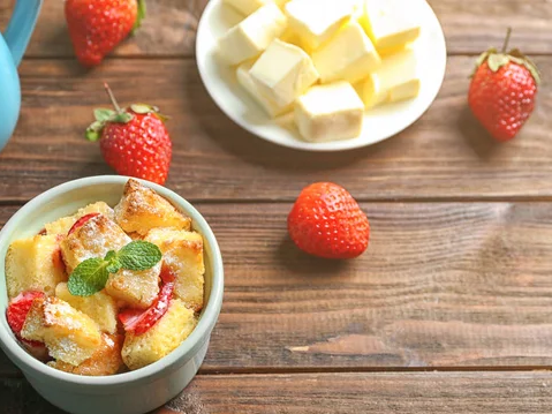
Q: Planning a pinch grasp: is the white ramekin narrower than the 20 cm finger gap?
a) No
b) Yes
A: b
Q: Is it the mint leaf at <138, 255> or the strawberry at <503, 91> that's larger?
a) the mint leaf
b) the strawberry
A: b
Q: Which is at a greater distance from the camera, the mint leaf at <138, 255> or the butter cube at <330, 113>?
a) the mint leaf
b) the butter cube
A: b
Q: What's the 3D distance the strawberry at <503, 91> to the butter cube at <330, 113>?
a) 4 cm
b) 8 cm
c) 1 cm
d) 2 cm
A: b
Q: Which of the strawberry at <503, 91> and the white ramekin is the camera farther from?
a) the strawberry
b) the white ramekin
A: a
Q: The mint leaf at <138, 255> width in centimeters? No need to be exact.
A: 1 cm
